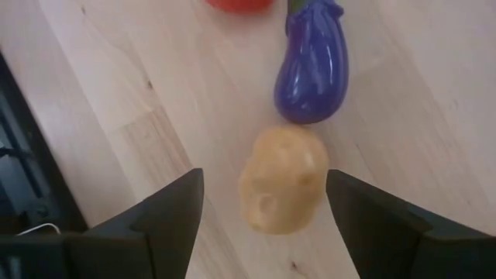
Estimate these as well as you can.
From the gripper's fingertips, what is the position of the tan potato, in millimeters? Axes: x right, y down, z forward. (6, 4, 6)
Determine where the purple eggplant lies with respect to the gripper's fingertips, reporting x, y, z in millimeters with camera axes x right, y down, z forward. (19, -49, 2)
